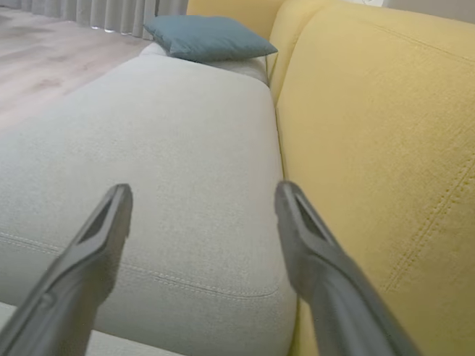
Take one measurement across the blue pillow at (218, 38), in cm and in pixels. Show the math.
True size ~ 45.9 cm
Edge pixels: (155, 38), (263, 38)
Apparent size = 263 - 155 = 108 px
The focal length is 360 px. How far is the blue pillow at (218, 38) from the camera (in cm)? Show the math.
Depth = focal length * true size / apparent size = 360 * 45.9 / 108 = 153.0 cm
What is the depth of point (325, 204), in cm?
50.6
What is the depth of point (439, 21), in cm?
53.2
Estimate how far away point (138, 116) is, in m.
0.767
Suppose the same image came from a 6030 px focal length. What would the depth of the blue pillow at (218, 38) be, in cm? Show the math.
Depth = focal length * true size / apparent size = 6030 * 45.9 / 108 = 2562.8 cm
